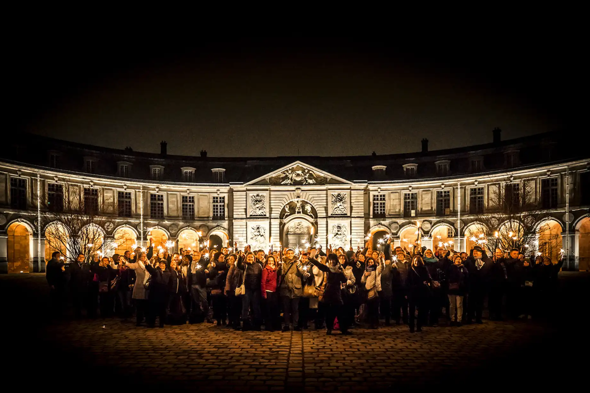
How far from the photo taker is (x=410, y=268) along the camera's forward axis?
482 inches

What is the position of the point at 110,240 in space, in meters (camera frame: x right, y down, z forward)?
(-14.59, 3.50, 39.52)

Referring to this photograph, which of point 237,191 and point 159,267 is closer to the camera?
point 159,267

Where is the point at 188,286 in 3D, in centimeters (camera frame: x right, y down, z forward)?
(-294, 249, 1382)

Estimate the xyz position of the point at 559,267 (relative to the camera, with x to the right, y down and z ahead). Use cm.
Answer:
(778, 211, 1477)

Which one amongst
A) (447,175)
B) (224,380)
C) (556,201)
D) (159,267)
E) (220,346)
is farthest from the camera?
(447,175)

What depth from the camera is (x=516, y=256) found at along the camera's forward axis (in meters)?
14.5

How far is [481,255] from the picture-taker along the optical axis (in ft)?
44.8

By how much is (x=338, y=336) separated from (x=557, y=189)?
32.9 metres

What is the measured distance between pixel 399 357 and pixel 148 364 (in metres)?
4.42

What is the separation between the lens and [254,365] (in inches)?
332

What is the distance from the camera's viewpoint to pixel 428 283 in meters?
12.4

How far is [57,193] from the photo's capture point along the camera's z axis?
39729mm

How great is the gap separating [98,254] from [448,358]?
541 inches

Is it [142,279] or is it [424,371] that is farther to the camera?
[142,279]

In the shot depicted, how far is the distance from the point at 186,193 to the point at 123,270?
35.5 m

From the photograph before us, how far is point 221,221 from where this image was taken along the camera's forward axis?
49.7 meters

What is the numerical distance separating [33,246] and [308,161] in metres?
27.3

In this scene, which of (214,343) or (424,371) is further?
(214,343)

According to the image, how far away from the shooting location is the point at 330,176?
1908 inches

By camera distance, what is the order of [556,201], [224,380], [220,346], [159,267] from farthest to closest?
[556,201], [159,267], [220,346], [224,380]

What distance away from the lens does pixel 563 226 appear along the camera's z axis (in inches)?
1446

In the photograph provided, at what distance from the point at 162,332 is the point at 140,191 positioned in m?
36.5
